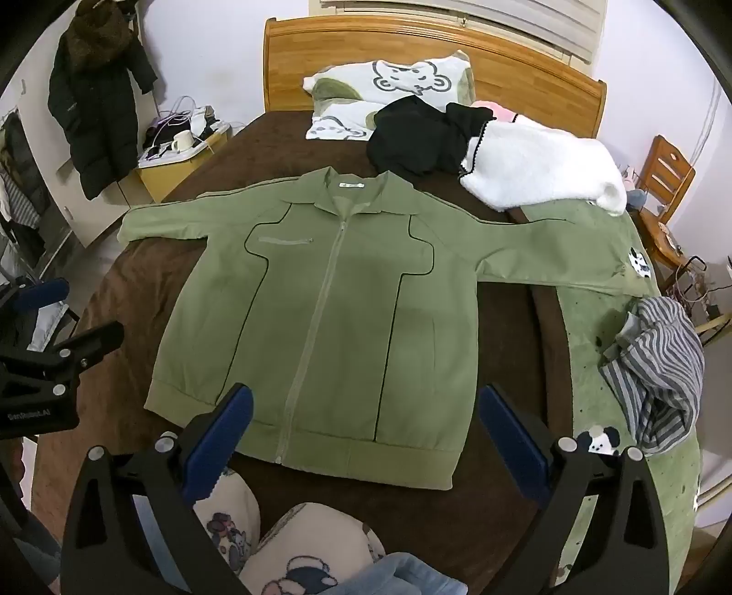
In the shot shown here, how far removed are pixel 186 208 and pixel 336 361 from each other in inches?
21.13

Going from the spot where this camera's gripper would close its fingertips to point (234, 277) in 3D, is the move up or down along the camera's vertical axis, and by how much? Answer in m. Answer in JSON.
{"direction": "up", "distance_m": 0.089}

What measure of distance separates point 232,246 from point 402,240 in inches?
13.32

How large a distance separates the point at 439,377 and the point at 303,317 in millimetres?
229

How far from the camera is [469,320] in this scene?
437 millimetres

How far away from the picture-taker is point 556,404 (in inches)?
12.95

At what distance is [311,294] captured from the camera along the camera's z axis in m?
0.46

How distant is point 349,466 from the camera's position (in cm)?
31.9

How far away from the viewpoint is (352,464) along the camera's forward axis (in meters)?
0.32

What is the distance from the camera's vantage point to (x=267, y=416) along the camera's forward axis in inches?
13.69

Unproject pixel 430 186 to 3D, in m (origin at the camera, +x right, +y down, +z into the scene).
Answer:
(0.169, -0.309, 0.670)

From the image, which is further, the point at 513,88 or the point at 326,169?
the point at 513,88

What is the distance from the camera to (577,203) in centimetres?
46.5

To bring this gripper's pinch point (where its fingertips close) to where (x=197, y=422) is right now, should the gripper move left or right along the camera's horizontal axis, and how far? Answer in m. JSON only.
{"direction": "left", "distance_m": 0.056}

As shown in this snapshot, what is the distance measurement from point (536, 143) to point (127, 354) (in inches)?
37.85

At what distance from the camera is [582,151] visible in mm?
429

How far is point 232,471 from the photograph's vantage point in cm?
26.5

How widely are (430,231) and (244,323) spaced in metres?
0.40

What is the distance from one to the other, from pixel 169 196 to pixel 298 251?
19.48 inches

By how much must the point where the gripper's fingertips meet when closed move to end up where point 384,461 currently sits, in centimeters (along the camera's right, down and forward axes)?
(2.3, 16.4, 19.4)

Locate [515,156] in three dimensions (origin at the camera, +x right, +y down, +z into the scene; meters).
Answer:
(0.361, -0.359, 0.535)

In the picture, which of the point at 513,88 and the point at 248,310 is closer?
the point at 248,310

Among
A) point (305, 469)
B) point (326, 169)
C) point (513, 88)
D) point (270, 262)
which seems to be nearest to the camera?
point (305, 469)

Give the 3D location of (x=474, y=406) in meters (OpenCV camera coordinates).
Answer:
(0.158, 0.146, 0.368)

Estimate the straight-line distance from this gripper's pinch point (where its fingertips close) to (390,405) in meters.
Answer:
0.26

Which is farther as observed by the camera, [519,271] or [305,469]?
[519,271]

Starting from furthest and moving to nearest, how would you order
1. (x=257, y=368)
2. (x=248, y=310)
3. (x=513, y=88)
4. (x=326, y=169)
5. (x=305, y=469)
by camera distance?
(x=513, y=88), (x=326, y=169), (x=248, y=310), (x=257, y=368), (x=305, y=469)
